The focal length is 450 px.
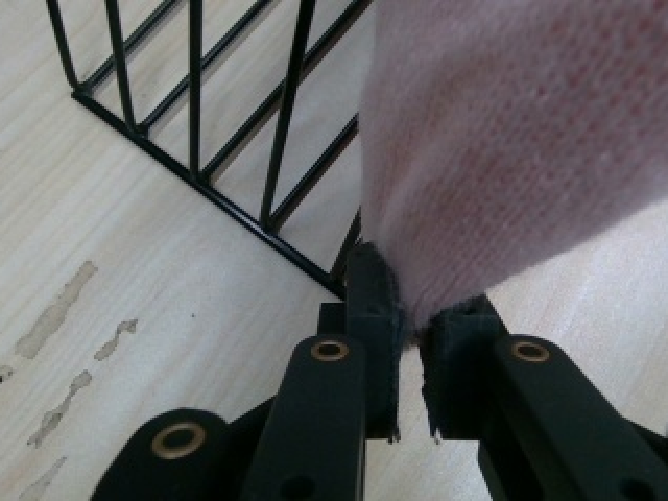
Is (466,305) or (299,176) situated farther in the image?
(299,176)

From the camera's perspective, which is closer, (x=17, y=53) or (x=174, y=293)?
(x=174, y=293)

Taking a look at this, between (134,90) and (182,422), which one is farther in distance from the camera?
(134,90)

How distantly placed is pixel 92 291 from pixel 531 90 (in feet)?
0.535

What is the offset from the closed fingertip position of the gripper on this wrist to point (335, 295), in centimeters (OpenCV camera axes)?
(-1.6, 0.9, 5.2)

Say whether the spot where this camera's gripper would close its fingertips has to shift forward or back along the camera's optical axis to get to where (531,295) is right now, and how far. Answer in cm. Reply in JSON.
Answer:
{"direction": "forward", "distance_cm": 4.9}

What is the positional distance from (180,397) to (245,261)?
0.052 m

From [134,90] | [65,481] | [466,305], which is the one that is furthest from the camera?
[134,90]

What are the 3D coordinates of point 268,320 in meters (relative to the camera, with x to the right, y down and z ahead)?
(-0.023, 0.025, 0.165)

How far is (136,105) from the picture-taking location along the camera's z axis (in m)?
0.188

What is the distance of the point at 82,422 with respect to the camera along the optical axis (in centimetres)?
16.0

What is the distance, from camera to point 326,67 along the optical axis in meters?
0.186

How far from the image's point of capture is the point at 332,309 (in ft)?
0.315

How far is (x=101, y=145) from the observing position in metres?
0.184

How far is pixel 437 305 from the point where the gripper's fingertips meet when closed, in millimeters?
28

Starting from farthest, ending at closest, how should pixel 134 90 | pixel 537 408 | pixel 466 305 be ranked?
pixel 134 90 > pixel 466 305 > pixel 537 408

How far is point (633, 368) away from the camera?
0.506 ft

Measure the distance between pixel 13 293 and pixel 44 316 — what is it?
0.015 m

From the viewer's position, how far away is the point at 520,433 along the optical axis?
0.061 m

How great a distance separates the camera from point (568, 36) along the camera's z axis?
0.184 ft

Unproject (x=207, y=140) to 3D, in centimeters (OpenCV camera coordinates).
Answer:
(-4.9, -4.3, 18.2)

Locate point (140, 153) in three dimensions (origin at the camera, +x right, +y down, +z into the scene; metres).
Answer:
(-0.075, -0.038, 0.182)

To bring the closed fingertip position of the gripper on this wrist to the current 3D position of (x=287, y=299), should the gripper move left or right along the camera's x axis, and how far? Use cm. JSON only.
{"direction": "left", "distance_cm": 3.3}

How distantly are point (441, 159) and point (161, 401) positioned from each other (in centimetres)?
13.4

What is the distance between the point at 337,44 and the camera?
18.9 centimetres
